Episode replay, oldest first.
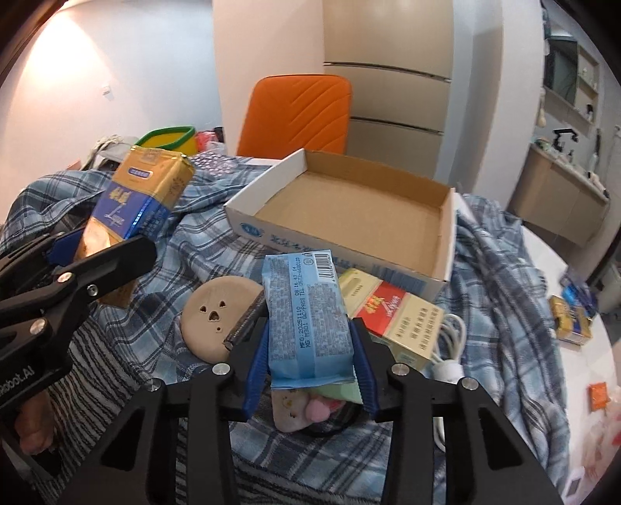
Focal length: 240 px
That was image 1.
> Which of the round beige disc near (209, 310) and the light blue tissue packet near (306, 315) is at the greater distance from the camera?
Between the round beige disc near (209, 310) and the light blue tissue packet near (306, 315), the one lying at greater depth is the round beige disc.
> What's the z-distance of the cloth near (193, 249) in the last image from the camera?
The z-distance from the camera to the cloth near (193, 249) in the last image is 0.235 metres.
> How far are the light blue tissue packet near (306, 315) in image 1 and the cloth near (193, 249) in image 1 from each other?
From the light blue tissue packet near (306, 315) in image 1 to the cloth near (193, 249) in image 1 it is 0.176 metres.
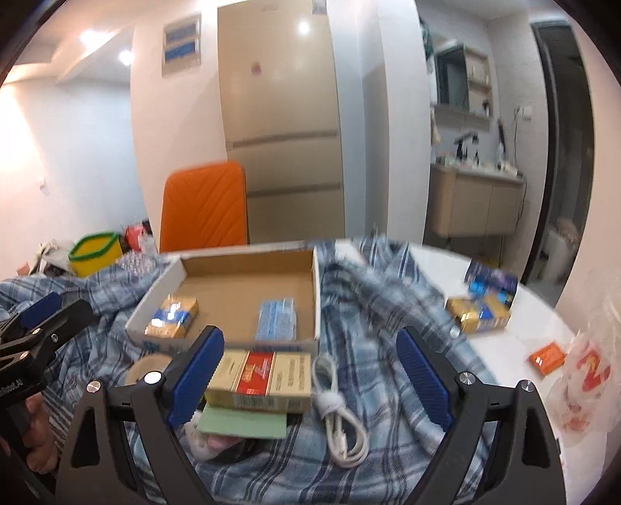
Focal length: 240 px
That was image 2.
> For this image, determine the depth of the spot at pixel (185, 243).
The z-distance from the camera to the spot at pixel (185, 243) is 0.710 metres.
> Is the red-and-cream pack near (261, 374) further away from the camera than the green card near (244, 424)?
Yes
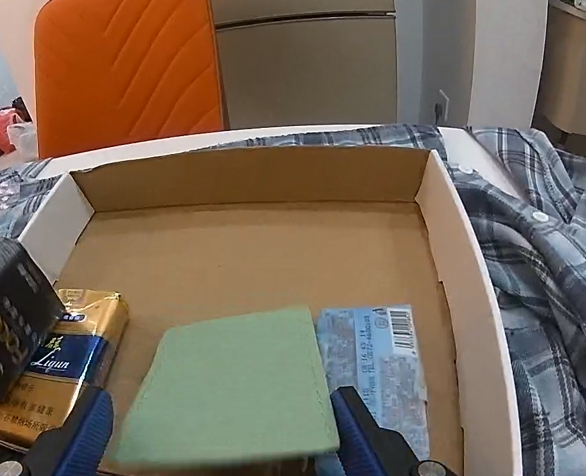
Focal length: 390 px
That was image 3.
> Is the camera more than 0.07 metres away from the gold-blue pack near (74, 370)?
Yes
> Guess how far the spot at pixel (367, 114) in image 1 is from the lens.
The distance between the lens and the spot at pixel (367, 114) in image 1 is 0.834 metres.
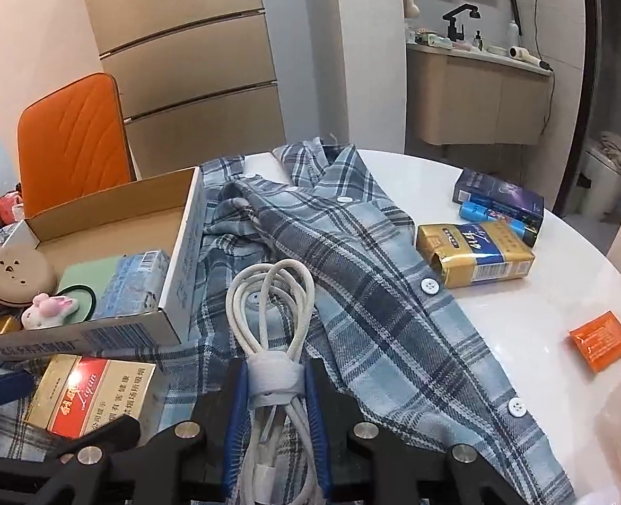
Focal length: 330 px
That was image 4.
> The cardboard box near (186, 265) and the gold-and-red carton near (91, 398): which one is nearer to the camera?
Looking at the cardboard box near (186, 265) and the gold-and-red carton near (91, 398), the camera sits closer to the gold-and-red carton.
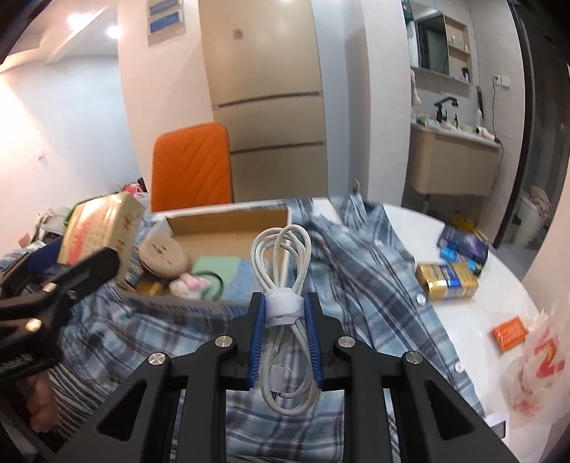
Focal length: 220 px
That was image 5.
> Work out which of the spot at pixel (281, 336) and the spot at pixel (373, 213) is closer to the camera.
Out of the spot at pixel (281, 336) and the spot at pixel (373, 213), closest to the camera is the spot at pixel (281, 336).
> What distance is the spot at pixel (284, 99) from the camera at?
The distance from the camera to the spot at pixel (284, 99) is 0.883 metres.
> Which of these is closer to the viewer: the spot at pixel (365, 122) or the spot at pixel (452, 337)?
Looking at the spot at pixel (365, 122) and the spot at pixel (452, 337), what sits nearer the lens is the spot at pixel (452, 337).
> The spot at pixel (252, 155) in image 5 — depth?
The spot at pixel (252, 155) in image 5 is at a depth of 1.036 metres.
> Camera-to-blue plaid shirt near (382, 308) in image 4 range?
The depth of the blue plaid shirt near (382, 308) in image 4 is 0.169 metres.
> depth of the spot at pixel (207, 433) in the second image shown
In camera coordinates, the spot at pixel (207, 433) in the second image shown has a depth of 0.139 metres.
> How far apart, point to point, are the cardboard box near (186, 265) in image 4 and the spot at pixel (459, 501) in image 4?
The estimated distance from the spot at pixel (459, 501) in image 4 to the cardboard box near (186, 265) in image 4 is 0.208 metres.
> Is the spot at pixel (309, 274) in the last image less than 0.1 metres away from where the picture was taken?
No
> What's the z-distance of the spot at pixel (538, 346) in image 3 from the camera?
In camera coordinates, the spot at pixel (538, 346) in image 3 has a depth of 0.165 metres.
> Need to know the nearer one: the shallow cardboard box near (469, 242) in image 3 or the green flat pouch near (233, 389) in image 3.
Of the two, the shallow cardboard box near (469, 242) in image 3 and the green flat pouch near (233, 389) in image 3, the one nearest the camera is the green flat pouch.
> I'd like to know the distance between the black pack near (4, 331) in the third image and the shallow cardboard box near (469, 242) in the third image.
Between the black pack near (4, 331) in the third image and the shallow cardboard box near (469, 242) in the third image, the distance is 0.212 metres.
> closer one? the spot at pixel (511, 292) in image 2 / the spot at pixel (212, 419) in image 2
Of the spot at pixel (511, 292) in image 2 and the spot at pixel (212, 419) in image 2, the one in front from the camera's view is the spot at pixel (212, 419) in image 2.
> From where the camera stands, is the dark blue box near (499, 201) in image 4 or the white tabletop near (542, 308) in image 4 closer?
Comparing how far the dark blue box near (499, 201) in image 4 and the white tabletop near (542, 308) in image 4 are from the camera, the nearer is the white tabletop.
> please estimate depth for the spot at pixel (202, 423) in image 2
The z-distance from the camera to the spot at pixel (202, 423) in image 2 is 0.145 metres.
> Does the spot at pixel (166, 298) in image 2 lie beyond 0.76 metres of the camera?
No
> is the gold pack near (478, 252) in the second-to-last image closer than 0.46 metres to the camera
Yes
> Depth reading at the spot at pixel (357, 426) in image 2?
Along the camera's viewing axis, the spot at pixel (357, 426) in image 2 is 0.147 metres out.
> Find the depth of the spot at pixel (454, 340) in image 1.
The z-distance from the camera to the spot at pixel (454, 340) in image 1 is 0.159 metres.
